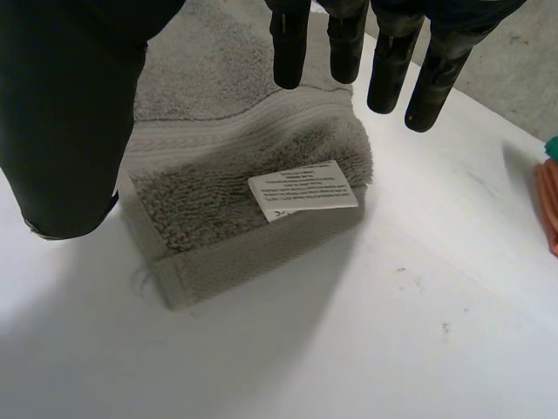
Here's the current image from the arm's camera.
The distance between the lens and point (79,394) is 4 in.
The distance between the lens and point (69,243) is 5 in.
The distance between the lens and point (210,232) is 6 in.
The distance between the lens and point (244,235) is 6 in.
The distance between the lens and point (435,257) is 8 in.
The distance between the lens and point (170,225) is 6 in.
